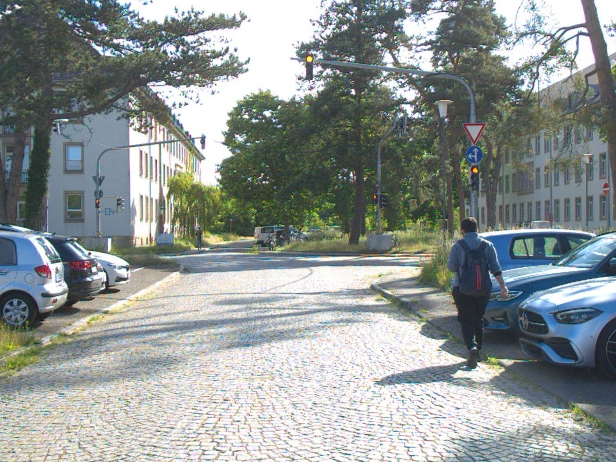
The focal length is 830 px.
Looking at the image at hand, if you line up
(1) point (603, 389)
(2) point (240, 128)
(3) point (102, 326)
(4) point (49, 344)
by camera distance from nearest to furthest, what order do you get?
1. (1) point (603, 389)
2. (4) point (49, 344)
3. (3) point (102, 326)
4. (2) point (240, 128)

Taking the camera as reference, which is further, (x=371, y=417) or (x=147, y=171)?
(x=147, y=171)

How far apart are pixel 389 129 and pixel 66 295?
39.0 m

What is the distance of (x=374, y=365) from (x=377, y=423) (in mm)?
2916

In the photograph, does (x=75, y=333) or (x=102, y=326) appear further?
(x=102, y=326)

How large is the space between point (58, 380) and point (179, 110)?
2301 cm

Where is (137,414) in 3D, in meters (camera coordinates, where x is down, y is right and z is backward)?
(1.47, -1.43, -6.92)

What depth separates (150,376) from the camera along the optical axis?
8753 mm

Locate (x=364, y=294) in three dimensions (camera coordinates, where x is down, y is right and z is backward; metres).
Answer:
(1.47, 1.36, -20.21)

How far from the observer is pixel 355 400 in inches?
289

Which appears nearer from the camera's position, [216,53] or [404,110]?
[216,53]

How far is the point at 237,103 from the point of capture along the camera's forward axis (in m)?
71.1

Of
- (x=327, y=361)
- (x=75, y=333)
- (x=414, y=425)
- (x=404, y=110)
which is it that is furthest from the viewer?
(x=404, y=110)

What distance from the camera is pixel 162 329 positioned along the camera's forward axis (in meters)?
12.8

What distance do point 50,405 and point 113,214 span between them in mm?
55532

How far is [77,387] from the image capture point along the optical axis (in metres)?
8.24

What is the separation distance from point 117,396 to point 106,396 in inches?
6.0

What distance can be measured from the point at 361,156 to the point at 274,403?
4805 cm

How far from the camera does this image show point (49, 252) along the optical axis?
46.5 ft

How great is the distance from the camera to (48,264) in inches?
519

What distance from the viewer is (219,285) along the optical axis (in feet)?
76.1

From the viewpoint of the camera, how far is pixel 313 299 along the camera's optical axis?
18158 millimetres

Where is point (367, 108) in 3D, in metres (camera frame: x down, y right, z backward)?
(-7.84, 3.95, -55.91)
